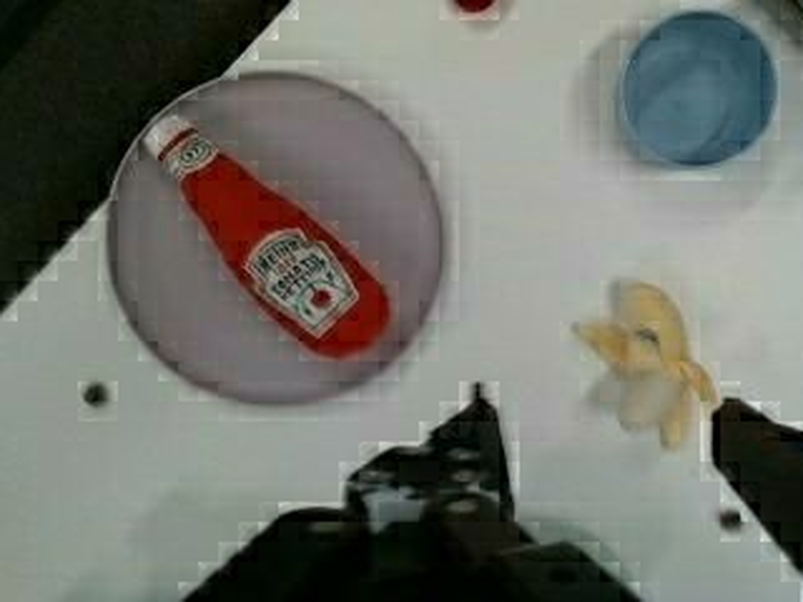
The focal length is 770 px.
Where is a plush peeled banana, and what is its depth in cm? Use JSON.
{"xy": [638, 342], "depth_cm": 57.9}
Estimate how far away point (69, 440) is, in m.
0.573
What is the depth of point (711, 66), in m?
0.573
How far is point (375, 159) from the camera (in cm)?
58.0
